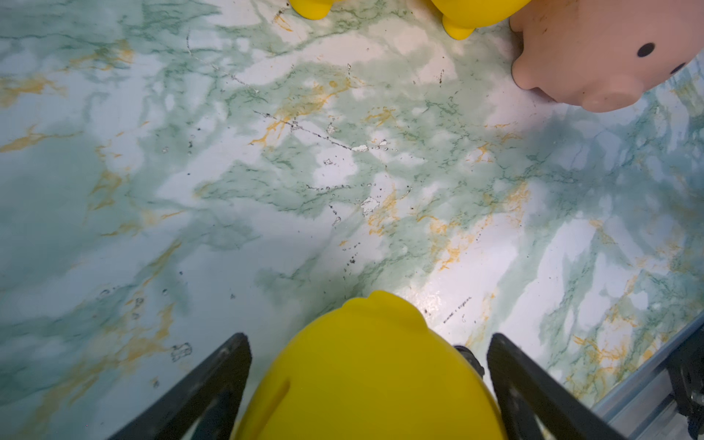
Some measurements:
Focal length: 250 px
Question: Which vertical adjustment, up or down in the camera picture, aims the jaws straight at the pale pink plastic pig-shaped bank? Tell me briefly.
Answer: Looks like up.

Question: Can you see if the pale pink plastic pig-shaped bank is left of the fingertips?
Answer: no

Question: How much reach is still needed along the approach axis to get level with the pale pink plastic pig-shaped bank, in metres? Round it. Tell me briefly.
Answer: Close to 0.12 m.

